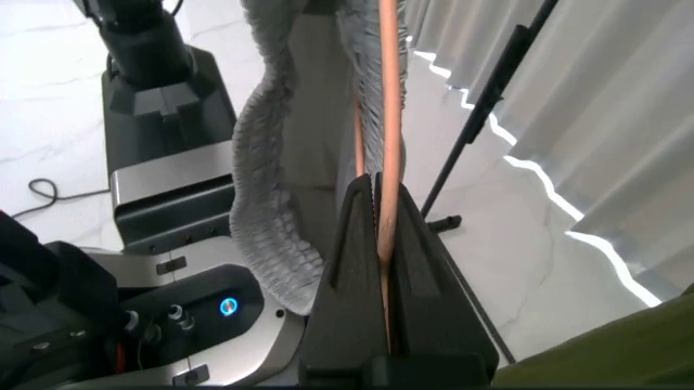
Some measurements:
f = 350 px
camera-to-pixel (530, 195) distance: 1.5 meters.
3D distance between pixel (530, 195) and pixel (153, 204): 1.5 meters.
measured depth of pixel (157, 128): 0.4 meters.
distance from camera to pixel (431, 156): 1.5 meters.
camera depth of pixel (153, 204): 0.4 meters.
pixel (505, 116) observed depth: 1.7 meters.
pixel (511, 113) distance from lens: 1.6 meters.
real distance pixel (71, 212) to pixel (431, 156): 1.3 meters.
